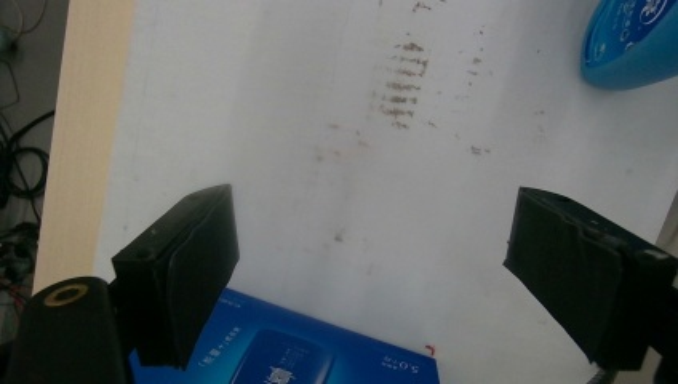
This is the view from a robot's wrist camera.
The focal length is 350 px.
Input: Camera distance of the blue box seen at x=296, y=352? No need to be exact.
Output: Roughly 27 centimetres.
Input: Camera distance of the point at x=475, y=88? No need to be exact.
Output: Roughly 29 centimetres.
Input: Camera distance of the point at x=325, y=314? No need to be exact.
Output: Roughly 34 centimetres.
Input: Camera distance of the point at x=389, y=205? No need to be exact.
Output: Roughly 32 centimetres.
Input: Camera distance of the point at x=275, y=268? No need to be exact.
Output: Roughly 34 centimetres.
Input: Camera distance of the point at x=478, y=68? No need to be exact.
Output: Roughly 29 centimetres.
